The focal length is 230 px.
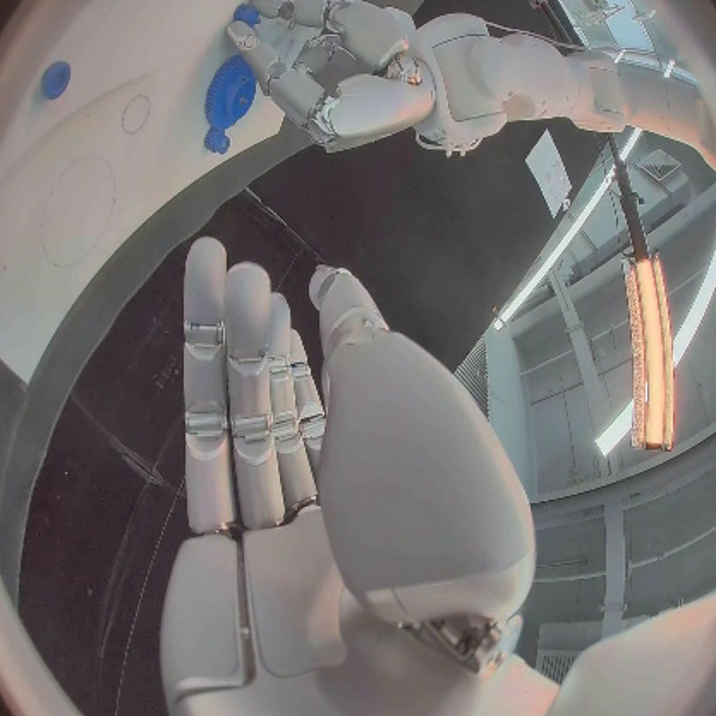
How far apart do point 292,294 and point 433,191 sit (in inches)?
26.30

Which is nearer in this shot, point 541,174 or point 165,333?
point 165,333

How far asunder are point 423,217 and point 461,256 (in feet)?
0.732

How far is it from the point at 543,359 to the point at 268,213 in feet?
11.369

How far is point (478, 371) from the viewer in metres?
1.854

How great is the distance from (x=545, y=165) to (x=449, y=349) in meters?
0.886

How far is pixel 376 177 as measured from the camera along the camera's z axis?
0.791 m

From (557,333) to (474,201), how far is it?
2.833 meters

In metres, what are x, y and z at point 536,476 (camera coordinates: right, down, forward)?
(2.165, 1.145, 2.154)

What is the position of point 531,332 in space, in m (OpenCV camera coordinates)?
(2.610, -0.326, 2.892)

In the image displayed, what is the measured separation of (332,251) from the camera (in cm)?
96.4

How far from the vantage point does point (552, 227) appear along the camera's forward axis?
0.831 meters

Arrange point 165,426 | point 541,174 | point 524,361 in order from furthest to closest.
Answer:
1. point 524,361
2. point 541,174
3. point 165,426

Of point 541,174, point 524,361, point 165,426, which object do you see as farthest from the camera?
point 524,361

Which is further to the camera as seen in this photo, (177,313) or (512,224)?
(512,224)

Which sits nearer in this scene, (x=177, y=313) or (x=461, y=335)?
(x=177, y=313)

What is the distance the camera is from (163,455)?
49.4 centimetres

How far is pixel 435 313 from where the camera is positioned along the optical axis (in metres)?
1.060

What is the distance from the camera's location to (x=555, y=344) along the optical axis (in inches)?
97.77

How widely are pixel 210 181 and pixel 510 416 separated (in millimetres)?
2702

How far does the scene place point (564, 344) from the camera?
234.7cm

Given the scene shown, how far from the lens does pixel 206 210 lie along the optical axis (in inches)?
9.66

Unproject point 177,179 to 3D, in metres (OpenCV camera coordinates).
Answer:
(-0.171, -0.136, 0.155)
